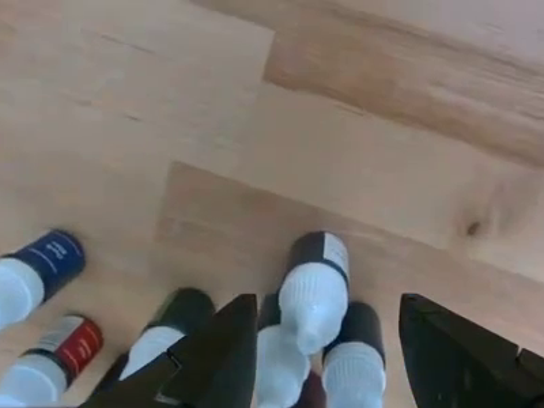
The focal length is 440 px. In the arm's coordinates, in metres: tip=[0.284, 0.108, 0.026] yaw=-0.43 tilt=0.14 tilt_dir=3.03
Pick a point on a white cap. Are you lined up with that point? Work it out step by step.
White cap: pixel (354, 374)
Spot straight below the gripper: (337, 317)
Offset right in the picture ~ 0.005 m
Offset up in the picture ~ -0.018 m
Picture right, in the arm's axes = (cos(yaw), sin(yaw)) = (cos(-0.43), sin(-0.43)) = (0.909, -0.417)
Picture up, in the arm's axes = (-sin(yaw), cos(yaw)) = (0.417, 0.909)
Move = offset right * picture right + offset up * picture up = 0.005 * (0.909, -0.417) + (-0.018) * (0.417, 0.909) = (-0.003, -0.018) m
New position = tip + move = (0.284, 0.108) + (-0.003, -0.018) = (0.281, 0.090) m
Distance to move = sqrt((-0.003)**2 + (-0.018)**2) = 0.018 m
Lined up (within 0.02 m)? 0.018 < 0.02, so yes
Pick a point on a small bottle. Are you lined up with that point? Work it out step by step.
Small bottle: pixel (12, 284)
Spot straight below the gripper: (337, 317)
Offset right in the picture ~ -0.088 m
Offset up in the picture ~ 0.002 m
Picture right, in the arm's axes = (cos(yaw), sin(yaw)) = (cos(-0.43), sin(-0.43)) = (0.909, -0.417)
Picture up, in the arm's axes = (-sin(yaw), cos(yaw)) = (0.417, 0.909)
Move = offset right * picture right + offset up * picture up = -0.088 * (0.909, -0.417) + 0.002 * (0.417, 0.909) = (-0.079, 0.039) m
New position = tip + move = (0.284, 0.108) + (-0.079, 0.039) = (0.205, 0.147) m
Distance to move = sqrt((-0.079)**2 + 0.039**2) = 0.088 m
Lined up (within 0.02 m)? 0.088 >= 0.02, so no
